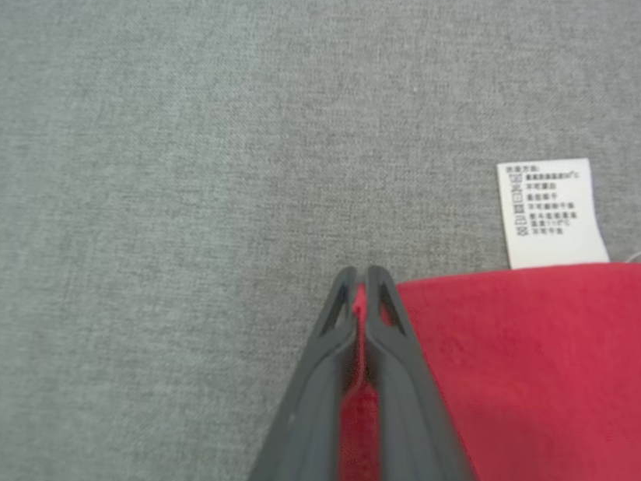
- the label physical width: 2.5 cm
